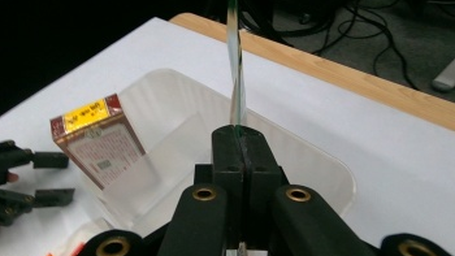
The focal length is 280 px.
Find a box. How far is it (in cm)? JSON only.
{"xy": [94, 137], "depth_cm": 23.3}
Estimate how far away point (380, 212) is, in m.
0.258
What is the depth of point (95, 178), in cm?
27.3
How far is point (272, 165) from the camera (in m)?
0.082
